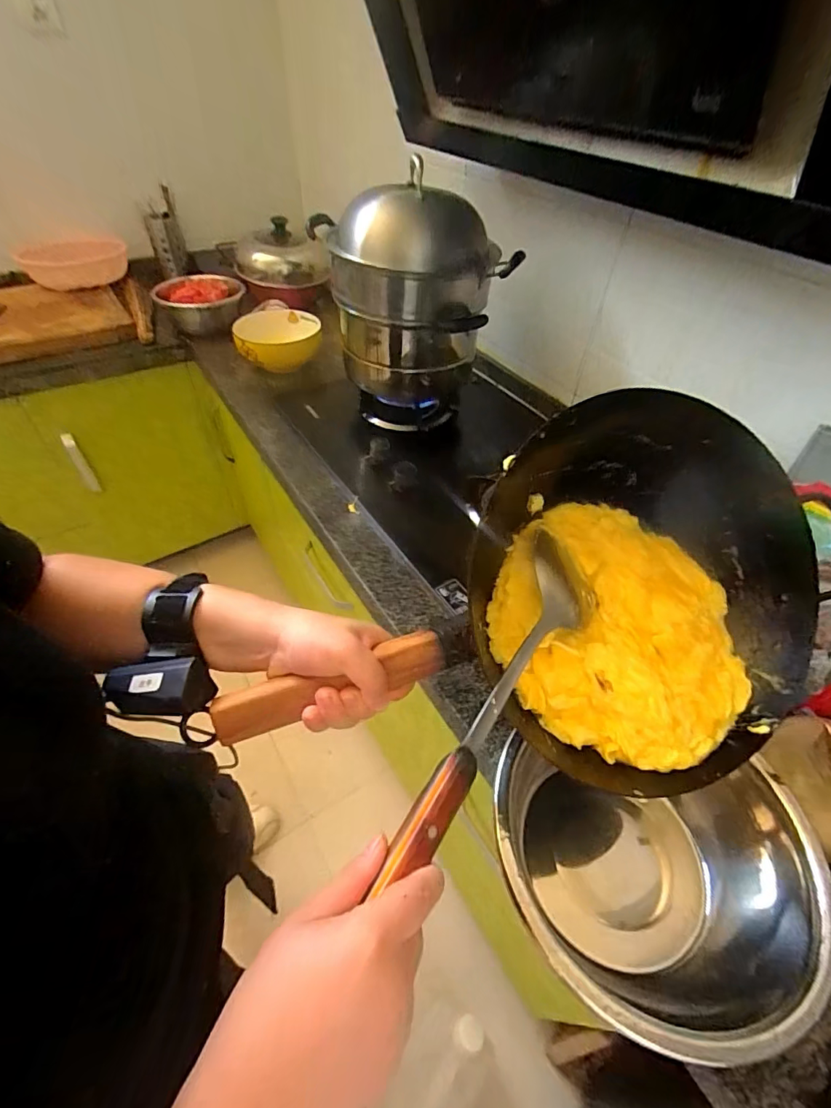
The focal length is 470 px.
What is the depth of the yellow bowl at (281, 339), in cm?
109.3
